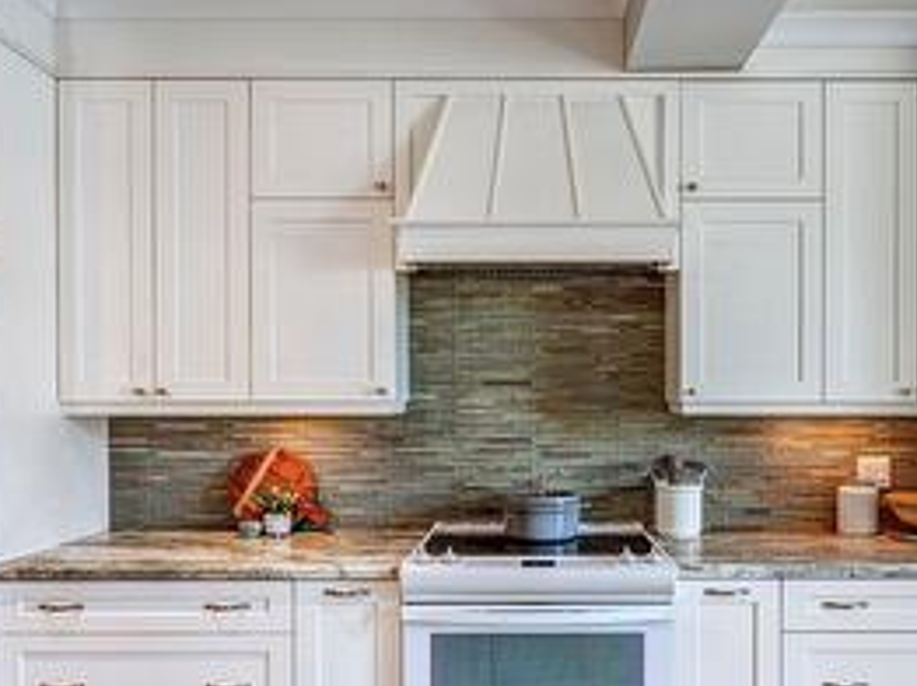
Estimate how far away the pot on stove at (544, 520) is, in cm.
292.6
